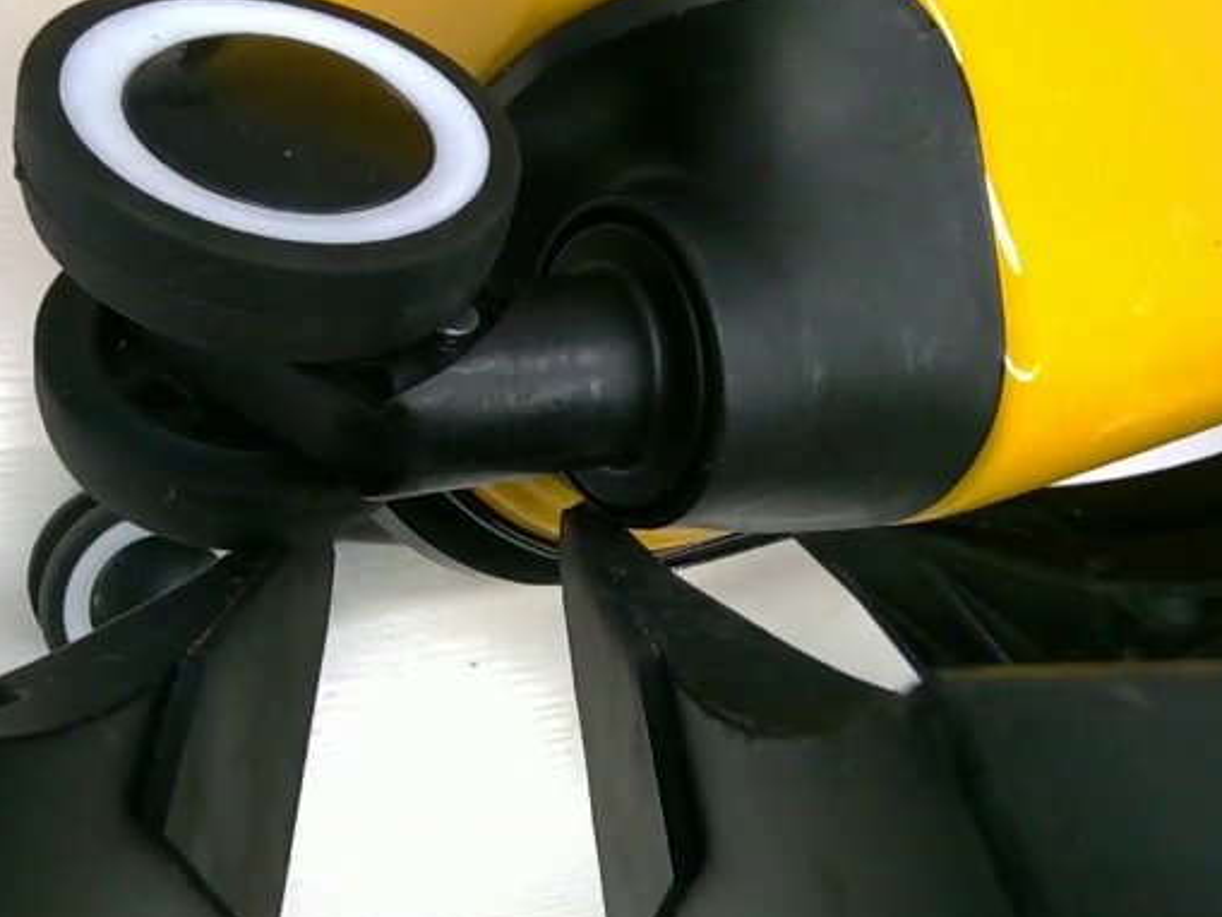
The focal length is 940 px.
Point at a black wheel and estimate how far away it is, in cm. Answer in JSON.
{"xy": [152, 452], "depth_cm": 10.6}
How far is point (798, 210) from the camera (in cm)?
11.9
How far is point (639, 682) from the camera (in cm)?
7.6
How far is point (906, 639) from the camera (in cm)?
26.5
